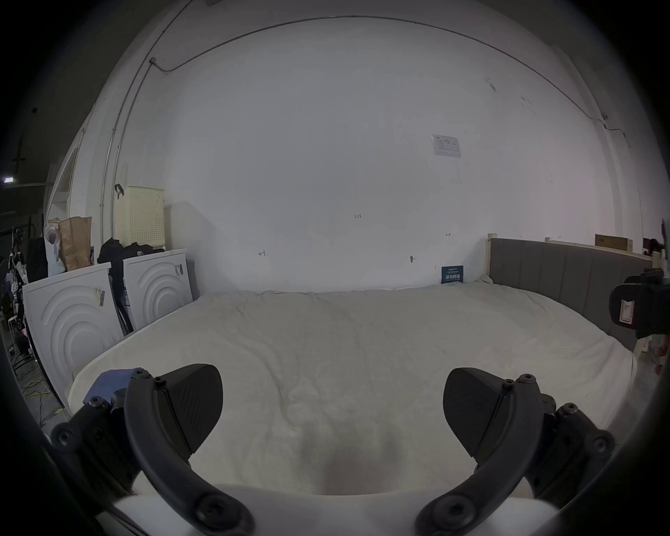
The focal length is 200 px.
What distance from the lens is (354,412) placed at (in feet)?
1.074

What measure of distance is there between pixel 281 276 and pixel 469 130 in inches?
70.14

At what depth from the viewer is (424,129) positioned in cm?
106.8

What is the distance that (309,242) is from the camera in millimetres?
1244

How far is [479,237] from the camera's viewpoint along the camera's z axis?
1169 mm

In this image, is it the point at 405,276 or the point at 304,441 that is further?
the point at 405,276

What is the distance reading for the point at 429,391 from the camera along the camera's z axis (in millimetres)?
360

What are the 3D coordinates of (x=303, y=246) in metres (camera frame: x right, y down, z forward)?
(-0.201, -0.145, 1.250)

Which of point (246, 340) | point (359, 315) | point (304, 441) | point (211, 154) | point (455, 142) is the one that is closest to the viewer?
point (304, 441)

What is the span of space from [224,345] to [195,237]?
3.715ft

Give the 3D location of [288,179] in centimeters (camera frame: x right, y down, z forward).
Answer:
(-30.7, -58.1, 118.5)

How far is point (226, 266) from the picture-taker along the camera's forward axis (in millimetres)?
1309

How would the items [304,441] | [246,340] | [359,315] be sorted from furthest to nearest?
[359,315], [246,340], [304,441]

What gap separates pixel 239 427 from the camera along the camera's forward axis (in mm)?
273

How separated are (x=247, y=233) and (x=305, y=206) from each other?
43.8 centimetres

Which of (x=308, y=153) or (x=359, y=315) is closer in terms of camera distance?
(x=359, y=315)

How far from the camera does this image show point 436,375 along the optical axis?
404 mm

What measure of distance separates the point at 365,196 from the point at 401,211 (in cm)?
25.0

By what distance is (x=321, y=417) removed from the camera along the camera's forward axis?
0.319 meters

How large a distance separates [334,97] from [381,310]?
4.665ft

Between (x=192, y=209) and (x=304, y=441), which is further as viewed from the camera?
(x=192, y=209)

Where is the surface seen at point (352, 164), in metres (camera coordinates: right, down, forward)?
(0.110, -0.665, 1.148)

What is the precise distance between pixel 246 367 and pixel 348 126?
1.409 metres
